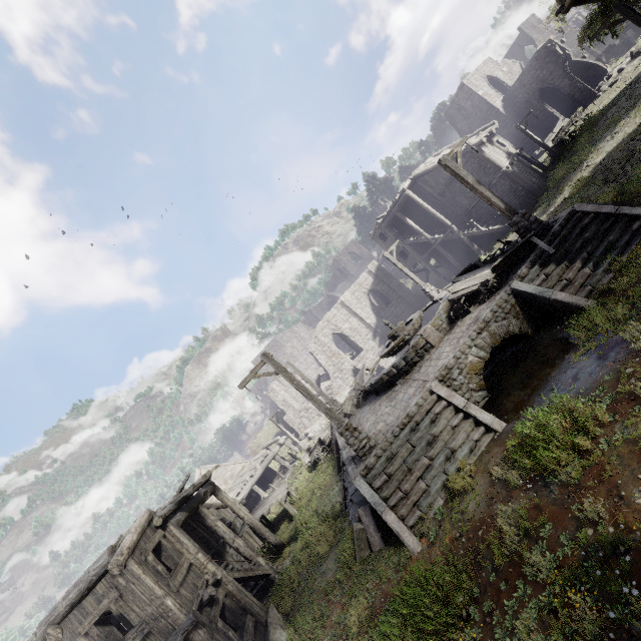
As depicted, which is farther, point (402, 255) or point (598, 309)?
point (402, 255)

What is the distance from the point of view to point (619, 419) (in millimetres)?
5684

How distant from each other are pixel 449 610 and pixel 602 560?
9.86 feet

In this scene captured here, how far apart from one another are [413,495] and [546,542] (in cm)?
370

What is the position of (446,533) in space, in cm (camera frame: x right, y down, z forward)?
(283, 480, 723)

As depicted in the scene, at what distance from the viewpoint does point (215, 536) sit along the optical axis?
1630 cm

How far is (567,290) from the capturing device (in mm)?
9656

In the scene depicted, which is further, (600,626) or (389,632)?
(389,632)

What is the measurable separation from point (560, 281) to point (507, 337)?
2279 mm

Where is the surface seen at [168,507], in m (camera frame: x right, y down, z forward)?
(-5.51, 6.78, 11.63)

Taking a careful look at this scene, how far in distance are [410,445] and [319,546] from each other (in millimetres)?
5918

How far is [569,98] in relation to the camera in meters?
32.7

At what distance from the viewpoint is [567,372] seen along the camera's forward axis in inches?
307

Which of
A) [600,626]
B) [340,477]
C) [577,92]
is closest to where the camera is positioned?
[600,626]

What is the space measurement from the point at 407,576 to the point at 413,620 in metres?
0.76

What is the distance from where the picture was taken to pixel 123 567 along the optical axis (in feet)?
29.4

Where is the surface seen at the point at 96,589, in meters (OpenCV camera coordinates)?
(-6.25, 7.51, 8.95)

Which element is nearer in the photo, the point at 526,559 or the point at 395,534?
the point at 526,559

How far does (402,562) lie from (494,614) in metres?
2.92

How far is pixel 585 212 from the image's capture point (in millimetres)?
10805

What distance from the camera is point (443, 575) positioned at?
20.1 feet

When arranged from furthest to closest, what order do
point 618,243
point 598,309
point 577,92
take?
point 577,92
point 618,243
point 598,309

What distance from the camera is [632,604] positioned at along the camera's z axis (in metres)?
3.81
